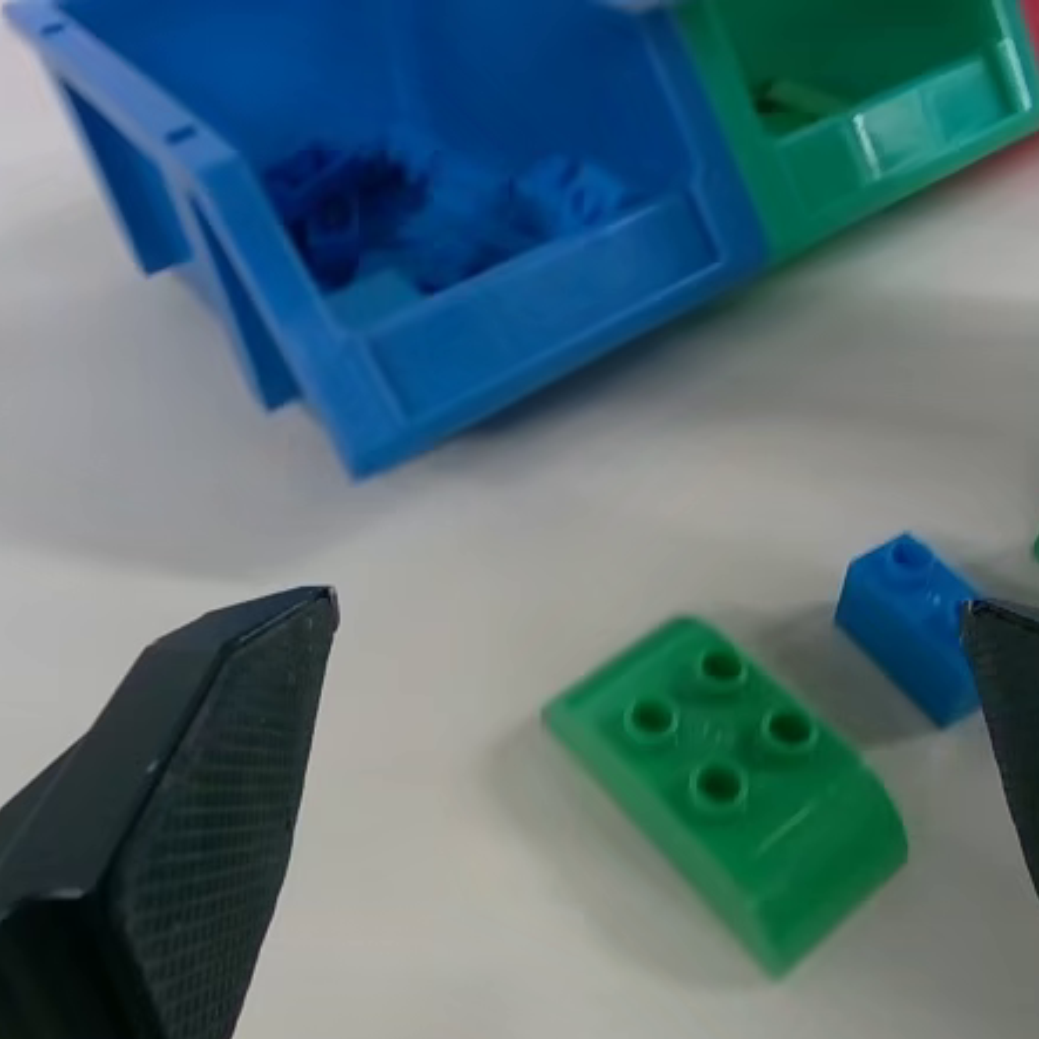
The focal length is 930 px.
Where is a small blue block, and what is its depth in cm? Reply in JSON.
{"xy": [904, 599], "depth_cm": 17.7}
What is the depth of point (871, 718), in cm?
17.3
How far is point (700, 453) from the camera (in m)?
0.224
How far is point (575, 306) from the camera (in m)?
0.215
